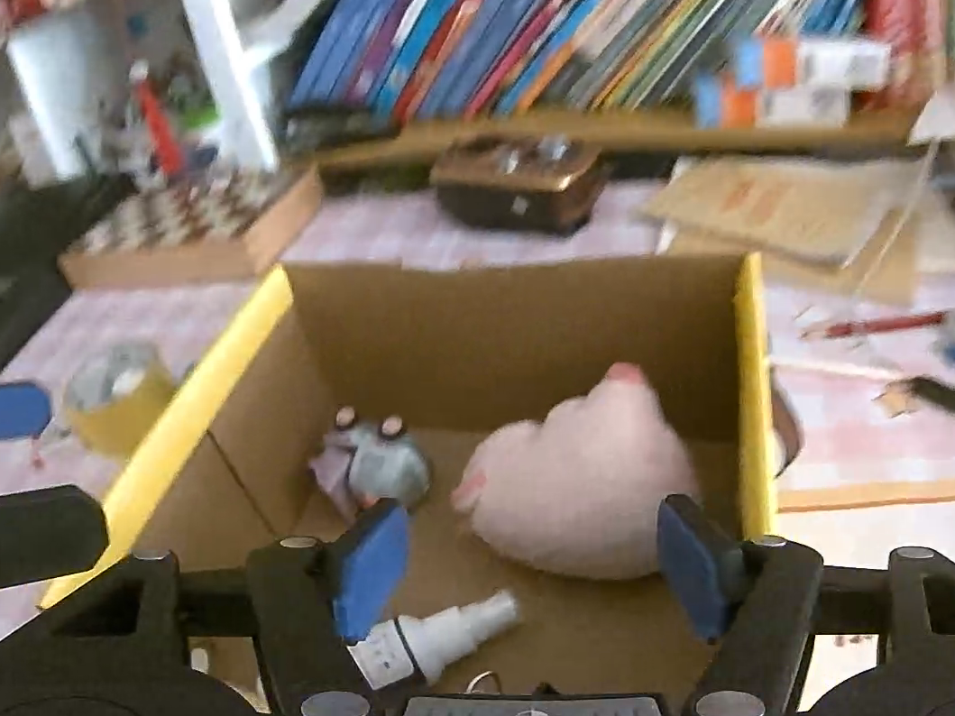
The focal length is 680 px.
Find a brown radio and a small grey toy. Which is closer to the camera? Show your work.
Brown radio: pixel (520, 186), depth ≈ 51.3 cm
Small grey toy: pixel (379, 462), depth ≈ 32.1 cm
Comparison: 32.1 < 51.3
Answer: small grey toy
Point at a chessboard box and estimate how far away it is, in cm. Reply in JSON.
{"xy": [190, 230], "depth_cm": 56.8}
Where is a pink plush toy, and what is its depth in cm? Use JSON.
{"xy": [579, 493], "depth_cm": 25.8}
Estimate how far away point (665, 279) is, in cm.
28.9
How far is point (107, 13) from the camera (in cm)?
81.6
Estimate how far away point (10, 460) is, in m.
0.419
